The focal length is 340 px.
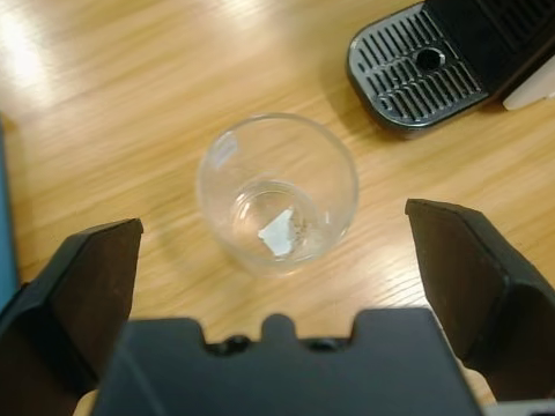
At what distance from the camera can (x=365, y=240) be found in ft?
0.764

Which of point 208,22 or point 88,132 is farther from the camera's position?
point 208,22

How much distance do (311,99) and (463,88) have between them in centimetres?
10.1

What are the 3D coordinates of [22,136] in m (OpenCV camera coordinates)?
(-0.180, -0.050, 0.243)

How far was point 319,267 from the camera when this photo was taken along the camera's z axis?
0.226 m

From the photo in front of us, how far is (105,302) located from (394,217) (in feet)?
0.643

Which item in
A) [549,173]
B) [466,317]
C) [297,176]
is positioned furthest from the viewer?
[549,173]

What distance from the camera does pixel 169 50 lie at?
0.270 m

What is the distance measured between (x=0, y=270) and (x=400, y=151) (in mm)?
281

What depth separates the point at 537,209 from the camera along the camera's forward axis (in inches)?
9.66

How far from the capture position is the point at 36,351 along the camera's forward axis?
70 millimetres

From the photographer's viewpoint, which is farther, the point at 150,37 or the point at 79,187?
the point at 150,37

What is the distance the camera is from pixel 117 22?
275 mm

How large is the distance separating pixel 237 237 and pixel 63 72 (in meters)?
0.180

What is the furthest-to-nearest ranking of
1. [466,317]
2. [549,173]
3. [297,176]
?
[549,173], [297,176], [466,317]

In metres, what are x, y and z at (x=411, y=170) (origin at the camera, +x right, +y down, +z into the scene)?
(0.094, -0.026, 0.250)

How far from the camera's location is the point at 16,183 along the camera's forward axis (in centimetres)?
23.3

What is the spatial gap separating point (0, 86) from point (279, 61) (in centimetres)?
20.6

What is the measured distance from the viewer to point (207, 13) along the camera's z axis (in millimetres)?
281

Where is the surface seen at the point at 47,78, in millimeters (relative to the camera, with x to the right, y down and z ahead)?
(-168, -95, 258)

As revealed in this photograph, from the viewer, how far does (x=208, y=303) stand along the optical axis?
0.215 meters

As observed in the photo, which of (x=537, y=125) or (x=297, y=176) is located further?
(x=537, y=125)

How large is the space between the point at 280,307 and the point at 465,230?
0.485 ft
